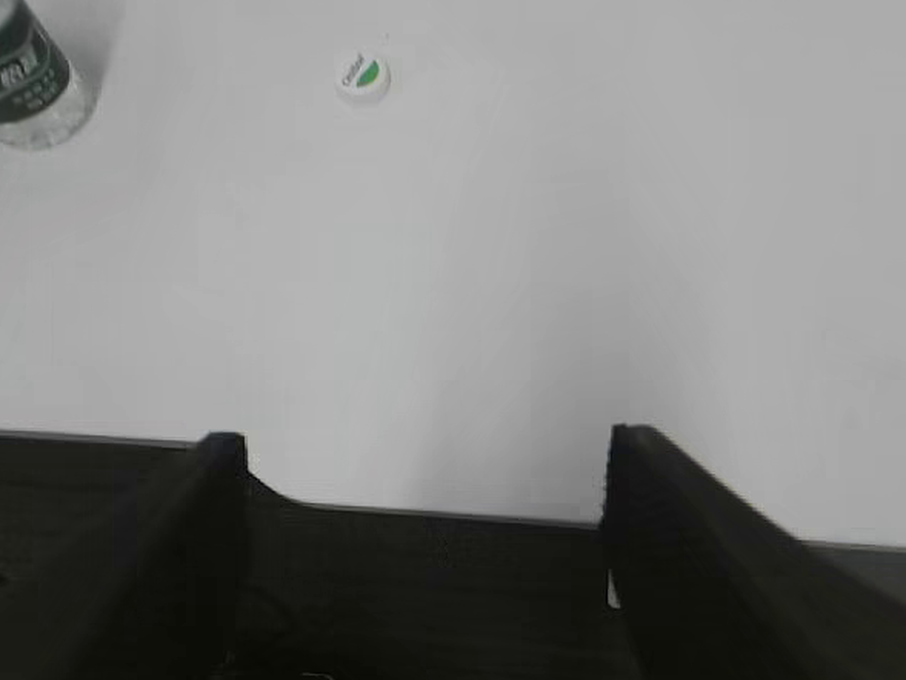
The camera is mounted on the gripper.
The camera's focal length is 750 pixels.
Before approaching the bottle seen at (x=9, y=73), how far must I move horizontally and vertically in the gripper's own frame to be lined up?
20.4 cm left, 3.1 cm up.
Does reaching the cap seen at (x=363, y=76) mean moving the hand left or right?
Left.
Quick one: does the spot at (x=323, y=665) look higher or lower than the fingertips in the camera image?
Lower.
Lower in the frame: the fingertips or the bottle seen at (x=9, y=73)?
The fingertips.
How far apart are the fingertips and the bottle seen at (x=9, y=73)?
Approx. 37.0 cm.
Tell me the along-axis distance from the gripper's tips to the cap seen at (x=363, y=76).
Approx. 34.9 cm.
